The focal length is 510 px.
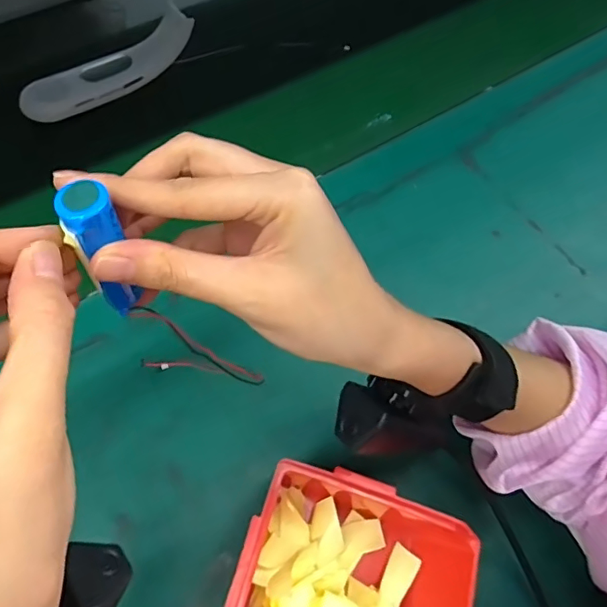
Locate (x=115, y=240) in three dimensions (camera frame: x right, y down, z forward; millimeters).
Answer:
(-70, -24, 185)

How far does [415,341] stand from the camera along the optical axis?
23.3 centimetres

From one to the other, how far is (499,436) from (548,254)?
248 millimetres

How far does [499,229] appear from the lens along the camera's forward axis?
0.50 metres

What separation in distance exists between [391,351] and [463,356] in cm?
4.9

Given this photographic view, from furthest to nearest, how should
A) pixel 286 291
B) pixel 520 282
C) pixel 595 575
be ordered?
pixel 520 282 → pixel 595 575 → pixel 286 291

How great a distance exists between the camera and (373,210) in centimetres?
50.4

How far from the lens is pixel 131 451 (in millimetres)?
383

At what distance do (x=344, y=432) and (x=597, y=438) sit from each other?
141mm

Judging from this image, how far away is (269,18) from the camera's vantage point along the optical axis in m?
0.99

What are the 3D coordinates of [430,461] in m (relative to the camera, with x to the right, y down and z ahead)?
(0.093, 0.113, 0.401)

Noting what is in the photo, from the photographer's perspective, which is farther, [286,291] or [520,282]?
[520,282]

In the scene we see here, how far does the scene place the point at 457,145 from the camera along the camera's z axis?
20.64 inches

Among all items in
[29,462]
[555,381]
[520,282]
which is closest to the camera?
[29,462]

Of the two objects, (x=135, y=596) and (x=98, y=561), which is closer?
(x=98, y=561)

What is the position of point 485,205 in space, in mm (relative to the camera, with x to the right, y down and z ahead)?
(178, -98, 507)

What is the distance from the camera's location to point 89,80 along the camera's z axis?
1.693ft

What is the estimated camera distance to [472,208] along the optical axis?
1.657 feet

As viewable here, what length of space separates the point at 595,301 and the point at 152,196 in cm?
45.6

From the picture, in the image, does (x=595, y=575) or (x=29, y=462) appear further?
(x=595, y=575)

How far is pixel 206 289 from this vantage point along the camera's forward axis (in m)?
0.19

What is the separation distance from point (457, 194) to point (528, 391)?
25.4cm

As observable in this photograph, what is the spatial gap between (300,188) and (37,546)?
142 millimetres
